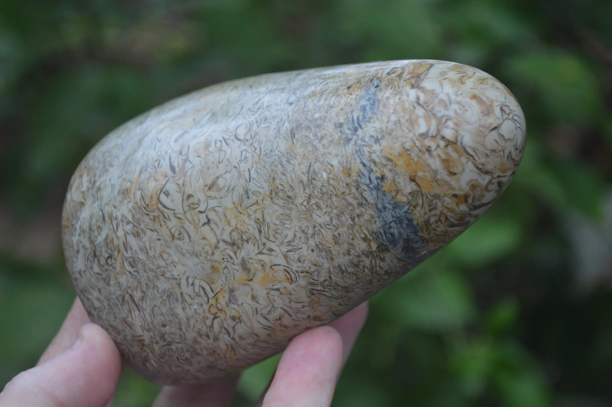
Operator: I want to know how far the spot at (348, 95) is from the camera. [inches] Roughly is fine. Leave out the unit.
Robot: 8
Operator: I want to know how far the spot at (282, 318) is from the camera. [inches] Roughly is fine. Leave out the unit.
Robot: 8
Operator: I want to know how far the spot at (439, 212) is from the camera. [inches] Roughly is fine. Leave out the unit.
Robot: 8
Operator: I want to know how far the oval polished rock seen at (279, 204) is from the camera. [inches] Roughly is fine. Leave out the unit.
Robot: 8
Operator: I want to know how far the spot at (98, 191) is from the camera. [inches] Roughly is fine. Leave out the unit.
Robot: 9
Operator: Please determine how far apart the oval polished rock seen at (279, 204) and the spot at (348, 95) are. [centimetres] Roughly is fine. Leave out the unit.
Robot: 3
